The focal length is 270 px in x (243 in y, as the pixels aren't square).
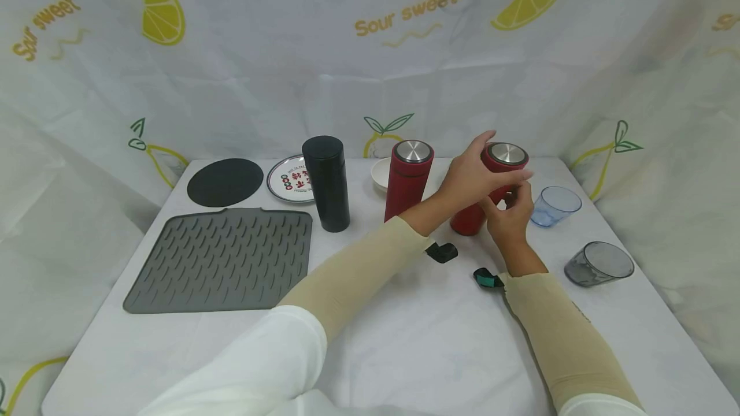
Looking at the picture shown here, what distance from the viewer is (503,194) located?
475 mm

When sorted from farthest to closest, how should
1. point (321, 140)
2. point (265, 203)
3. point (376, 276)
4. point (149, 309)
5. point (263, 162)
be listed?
point (263, 162), point (265, 203), point (149, 309), point (321, 140), point (376, 276)

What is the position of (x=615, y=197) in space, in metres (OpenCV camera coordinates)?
(0.548, -0.025, 0.585)

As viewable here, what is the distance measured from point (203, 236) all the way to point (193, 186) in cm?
17.4

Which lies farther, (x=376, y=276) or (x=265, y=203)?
(x=265, y=203)

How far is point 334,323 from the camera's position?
1.180ft

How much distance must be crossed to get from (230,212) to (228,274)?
0.167 metres

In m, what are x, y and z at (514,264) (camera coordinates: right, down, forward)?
(0.251, 0.104, 0.446)

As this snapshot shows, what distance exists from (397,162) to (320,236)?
25.1cm

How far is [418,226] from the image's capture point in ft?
1.279

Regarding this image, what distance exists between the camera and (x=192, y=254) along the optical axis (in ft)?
1.788

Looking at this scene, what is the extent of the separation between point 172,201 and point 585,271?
0.856 metres

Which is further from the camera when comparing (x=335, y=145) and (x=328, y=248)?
(x=328, y=248)

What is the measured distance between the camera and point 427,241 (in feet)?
1.320

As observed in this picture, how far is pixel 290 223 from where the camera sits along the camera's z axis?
589 mm

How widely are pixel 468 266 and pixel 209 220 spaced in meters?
0.554

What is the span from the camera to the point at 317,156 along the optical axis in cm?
41.9

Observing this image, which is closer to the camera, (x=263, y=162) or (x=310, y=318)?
(x=310, y=318)

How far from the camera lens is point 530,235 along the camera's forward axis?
576mm

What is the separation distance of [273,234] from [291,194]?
0.120 m

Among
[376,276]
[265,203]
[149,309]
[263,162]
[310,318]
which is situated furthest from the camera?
[263,162]

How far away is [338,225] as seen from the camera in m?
0.567

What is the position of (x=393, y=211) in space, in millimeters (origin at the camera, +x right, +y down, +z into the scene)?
(57, 6, 502)
